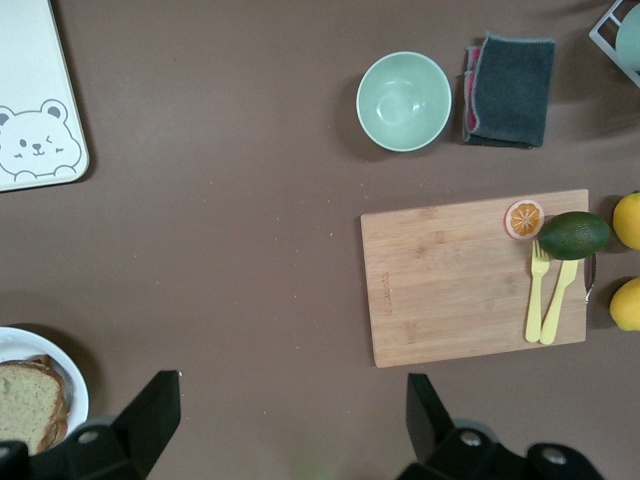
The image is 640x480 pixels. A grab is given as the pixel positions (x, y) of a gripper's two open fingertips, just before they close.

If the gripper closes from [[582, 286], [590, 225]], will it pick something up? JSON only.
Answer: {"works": false, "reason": "finger_hits_object"}

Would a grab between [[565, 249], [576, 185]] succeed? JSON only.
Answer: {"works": false, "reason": "finger_hits_object"}

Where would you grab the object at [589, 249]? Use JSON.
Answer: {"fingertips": [[569, 263], [582, 207]]}

